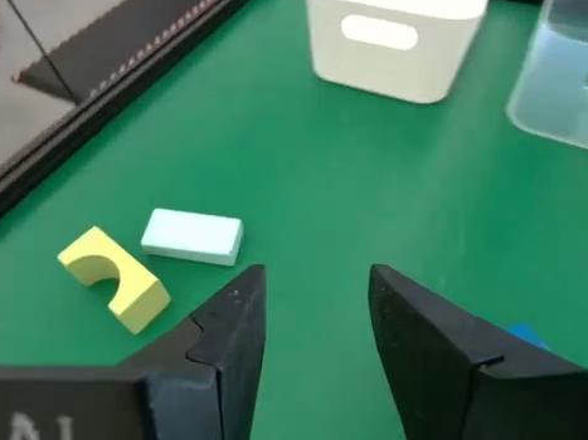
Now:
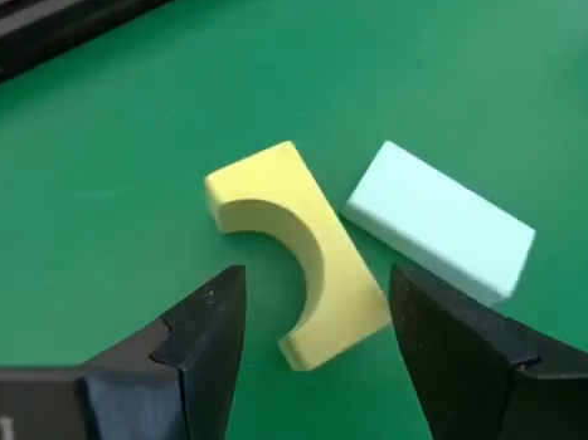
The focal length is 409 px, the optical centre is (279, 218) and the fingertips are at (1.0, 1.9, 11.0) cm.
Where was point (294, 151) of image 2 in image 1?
[98, 229]
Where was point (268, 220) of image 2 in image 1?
[104, 268]
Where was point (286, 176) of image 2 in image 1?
[97, 241]
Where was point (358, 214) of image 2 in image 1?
[151, 248]
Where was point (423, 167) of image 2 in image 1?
[177, 213]
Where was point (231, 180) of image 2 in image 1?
[69, 253]
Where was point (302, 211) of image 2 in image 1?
[107, 253]
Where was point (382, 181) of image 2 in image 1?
[156, 227]
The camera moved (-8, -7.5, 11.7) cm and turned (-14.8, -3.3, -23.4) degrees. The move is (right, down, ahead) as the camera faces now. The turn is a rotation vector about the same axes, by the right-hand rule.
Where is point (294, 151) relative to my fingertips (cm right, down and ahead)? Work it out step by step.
Same point in image 1: (98, 229)
Lens distortion: small
Without the rotation = (98, 229) rotated by (14.8, 3.3, 23.4) degrees = (149, 54)
Parallax in x = 149 - 294 = -145 px
Pixels from centre = 149 - 279 = -130 px
Depth = (focal length · move right - pixels from centre · move ahead) / parallax = (409 · (-8) - (-130) · 11.7) / (-145) = (-3272 - (-1521)) / (-145) = -1751 / (-145) = 12.1 cm
Right of the camera = (x - centre x) · depth / focal length = (294 - 279) · 12.1 / 409 = 0.4 cm
Down from the camera = (y - centre y) · depth / focal length = (151 - 218) · 12.1 / 409 = -2.0 cm
From the fingertips = (right, down, depth) - fingertips = (0.4, -2.0, 12.1) - (1.0, 1.9, 11.0) = (-0.6, -3.9, 1.1) cm
Between the fingers? no
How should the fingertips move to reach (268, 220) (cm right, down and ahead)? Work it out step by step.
Same point in image 1: (104, 268)
Lens distortion: small
Without the rotation = (104, 268) rotated by (14.8, 3.3, 23.4) degrees = (143, 95)
Parallax in x = 143 - 268 = -125 px
Pixels from centre = 143 - 279 = -136 px
Depth = (focal length · move right - pixels from centre · move ahead) / parallax = (409 · (-8) - (-136) · 11.7) / (-125) = (-3272 - (-1591.2)) / (-125) = -1680.8 / (-125) = 13.4 cm
Right of the camera = (x - centre x) · depth / focal length = (268 - 279) · 13.4 / 409 = -0.4 cm
Down from the camera = (y - centre y) · depth / focal length = (220 - 218) · 13.4 / 409 = 0.1 cm
From the fingertips = (right, down, depth) - fingertips = (-0.4, 0.1, 13.4) - (1.0, 1.9, 11.0) = (-1.4, -1.8, 2.4) cm
Between the fingers? no
